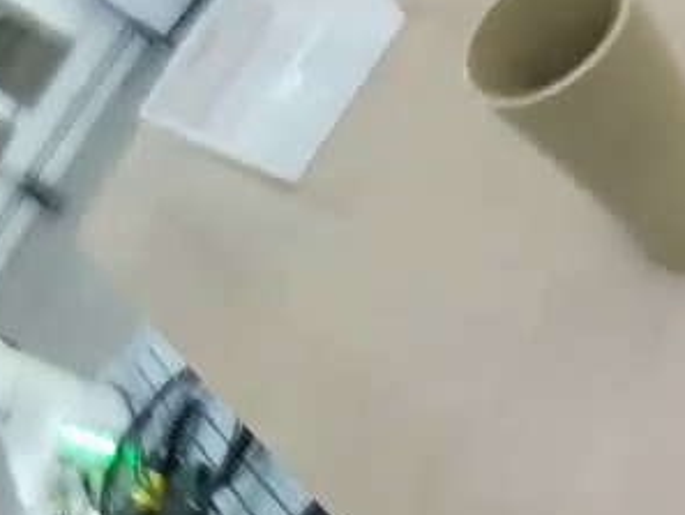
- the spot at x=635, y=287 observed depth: 17.4 in.
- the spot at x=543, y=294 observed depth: 19.1 in.
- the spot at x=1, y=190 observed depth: 155.8 in.
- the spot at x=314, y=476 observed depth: 21.2 in.
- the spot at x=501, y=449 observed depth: 17.7 in.
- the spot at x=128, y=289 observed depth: 34.9 in.
